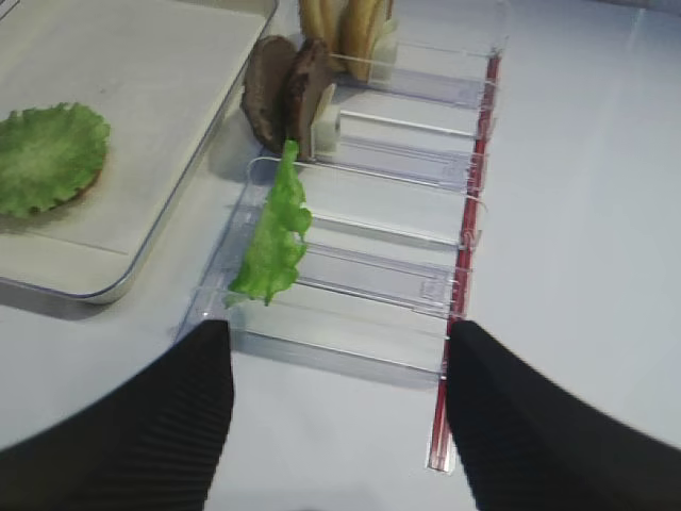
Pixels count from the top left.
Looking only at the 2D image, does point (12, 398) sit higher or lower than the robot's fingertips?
Lower
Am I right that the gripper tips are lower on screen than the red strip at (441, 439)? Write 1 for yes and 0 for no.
0
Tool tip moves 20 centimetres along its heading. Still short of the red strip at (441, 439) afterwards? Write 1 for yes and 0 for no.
0
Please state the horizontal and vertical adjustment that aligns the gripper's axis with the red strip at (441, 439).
Right 6.1 centimetres / down 16.3 centimetres
